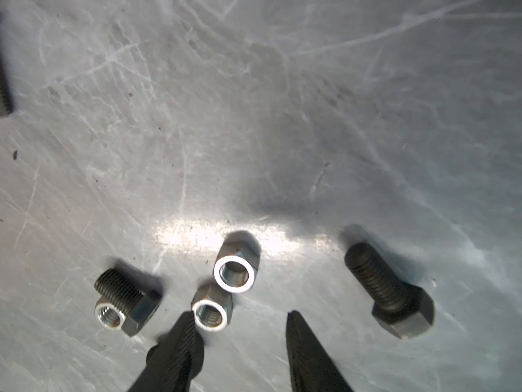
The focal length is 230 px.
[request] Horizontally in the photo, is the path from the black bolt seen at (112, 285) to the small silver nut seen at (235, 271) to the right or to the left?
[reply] right
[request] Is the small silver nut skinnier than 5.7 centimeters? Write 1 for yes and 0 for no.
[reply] 1
